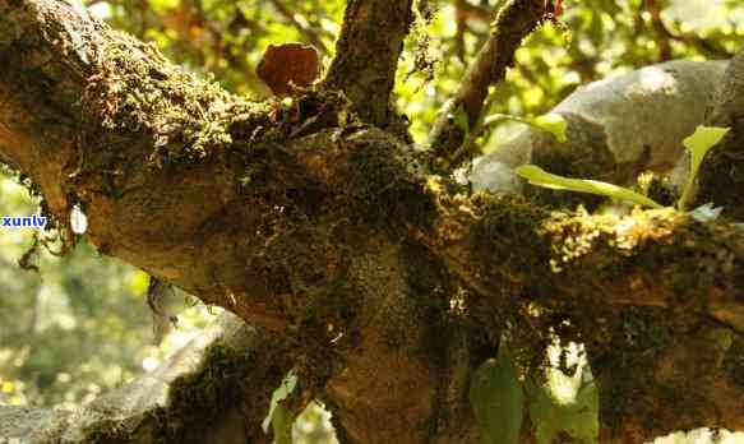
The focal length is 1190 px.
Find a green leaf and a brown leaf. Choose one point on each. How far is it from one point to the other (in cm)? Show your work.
Green leaf: pixel (582, 185), depth ≈ 83.0 cm
Brown leaf: pixel (289, 66), depth ≈ 95.4 cm
Offset in the image plane ≈ 23.6 cm
Depth offset = 95.4 − 83.0 = 12.4 cm
Total distance = √(offset in the image plane² + depth offset²) = √(23.6² + 12.4²) = 26.7 cm
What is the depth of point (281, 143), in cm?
87.8
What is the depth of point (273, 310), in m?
0.896
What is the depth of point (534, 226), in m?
0.782
